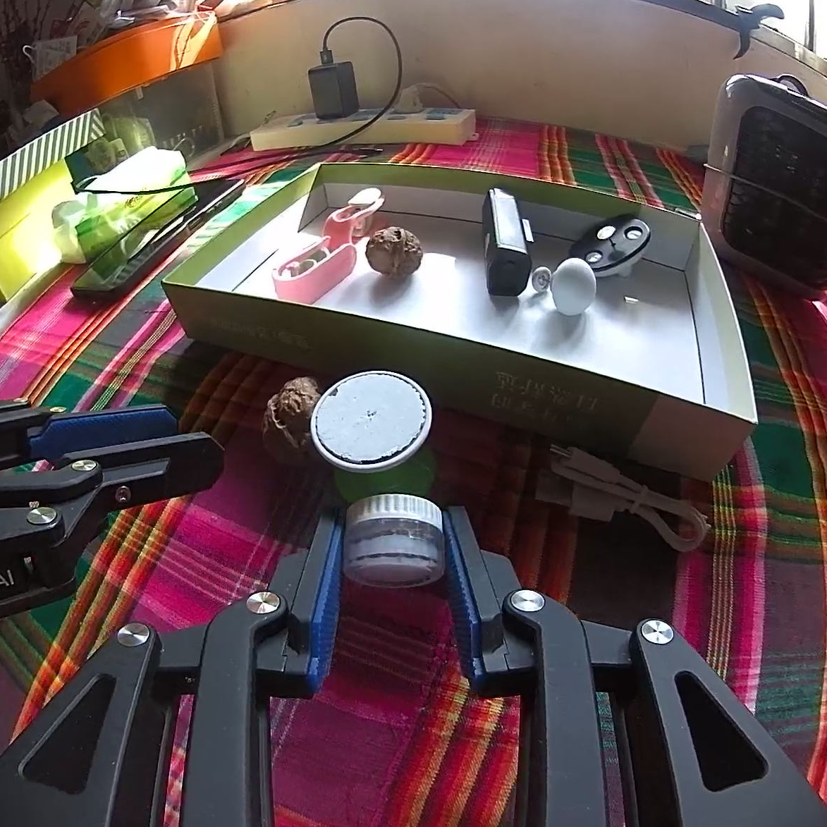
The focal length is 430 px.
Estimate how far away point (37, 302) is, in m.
0.280
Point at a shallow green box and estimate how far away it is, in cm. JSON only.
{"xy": [463, 361], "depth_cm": 13.4}
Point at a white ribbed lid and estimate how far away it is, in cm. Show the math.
Position in the image: (395, 508)
Edges: (348, 510), (441, 513)
Size in pixels = sqrt((441 - 348)^2 + (513 - 510)^2) = 93 px
Actual size ≈ 2.4 cm
Distance = focal length * actual size / size in pixels = 430 * 2.4 / 93 = 11.1 cm
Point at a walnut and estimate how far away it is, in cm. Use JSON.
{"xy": [290, 417], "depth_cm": 13.0}
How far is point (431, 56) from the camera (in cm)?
39.6
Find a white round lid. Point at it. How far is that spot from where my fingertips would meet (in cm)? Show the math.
Where the fingertips would meet: at (392, 529), depth ≈ 12.9 cm
White round lid: at (371, 419), depth ≈ 11.9 cm
Ahead = object depth - fingertip depth = 11.9 - 12.9 = -1.0 cm
Right of the fingertips ≈ -0.6 cm
Down from the fingertips ≈ -3.4 cm
Straight-line distance = sqrt(ahead^2 + right^2 + down^2) = sqrt((-1.0)^2 + (-0.6)^2 + (-3.4)^2) = 3.6 cm
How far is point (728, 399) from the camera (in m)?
0.121
